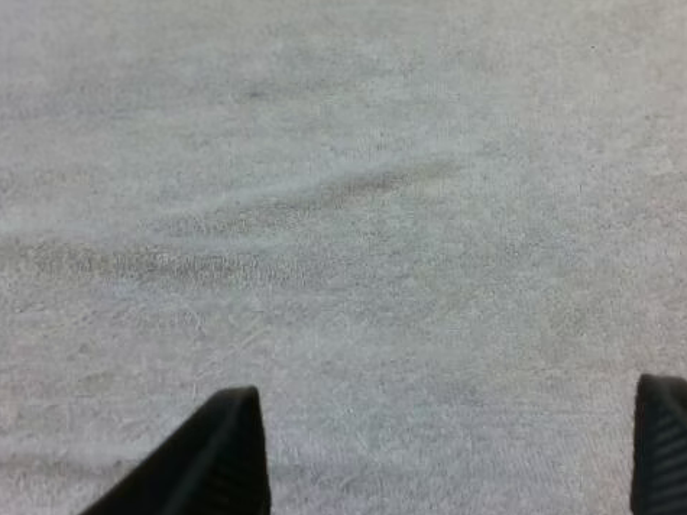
camera-to-point (551, 456) distance: 35.1 cm
point (245, 252) depth estimate: 45.6 cm
estimated depth of point (681, 297): 39.4 cm
depth at point (647, 117): 47.8 cm
point (398, 165) depth (from camera): 48.3 cm
point (110, 167) camera range: 51.9 cm
point (460, 142) depth: 48.8 cm
